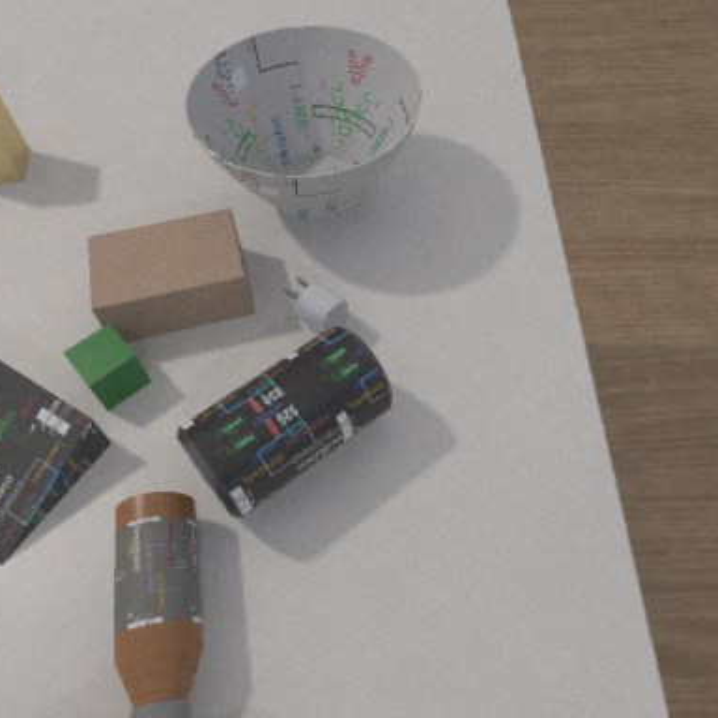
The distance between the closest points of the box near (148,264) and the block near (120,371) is 7 millimetres.
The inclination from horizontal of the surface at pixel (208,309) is 90°.
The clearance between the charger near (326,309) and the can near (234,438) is 18 millimetres.
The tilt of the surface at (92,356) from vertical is 90°.
